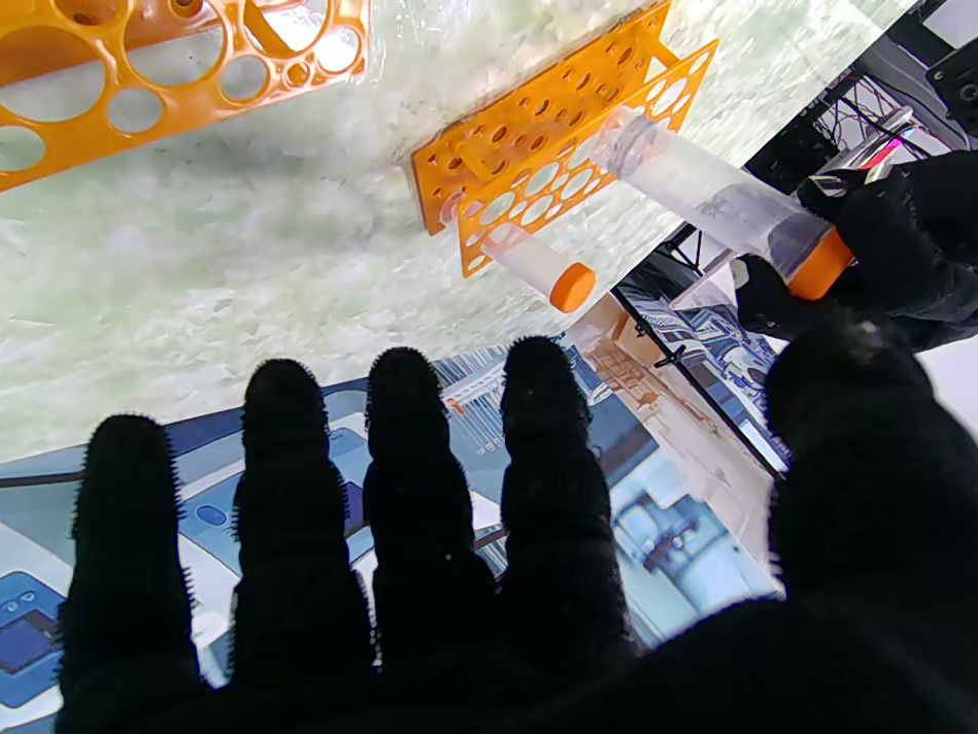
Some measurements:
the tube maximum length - 11.8 cm
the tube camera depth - 24.1 cm
